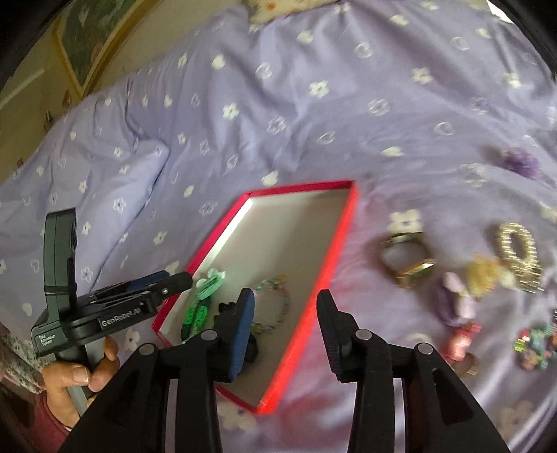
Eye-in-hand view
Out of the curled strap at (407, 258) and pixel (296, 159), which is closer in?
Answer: The curled strap at (407, 258).
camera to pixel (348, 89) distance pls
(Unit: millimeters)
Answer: About 378 mm.
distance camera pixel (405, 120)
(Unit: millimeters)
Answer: About 330 mm.
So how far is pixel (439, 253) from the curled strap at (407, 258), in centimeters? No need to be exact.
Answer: About 4 cm.
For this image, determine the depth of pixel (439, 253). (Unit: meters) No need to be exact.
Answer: About 0.18 m.
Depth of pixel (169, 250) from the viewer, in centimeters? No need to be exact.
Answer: About 39 cm.
